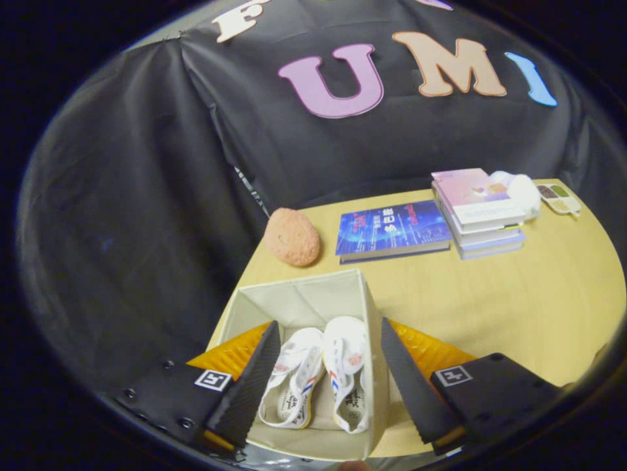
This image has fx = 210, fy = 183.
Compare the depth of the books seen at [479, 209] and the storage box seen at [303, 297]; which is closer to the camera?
The storage box
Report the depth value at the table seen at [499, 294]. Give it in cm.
26.8cm
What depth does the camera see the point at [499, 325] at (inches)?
8.8in
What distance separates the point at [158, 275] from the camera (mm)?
484mm
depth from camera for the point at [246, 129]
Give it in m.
0.654m
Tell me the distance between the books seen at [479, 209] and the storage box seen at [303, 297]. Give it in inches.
15.5in
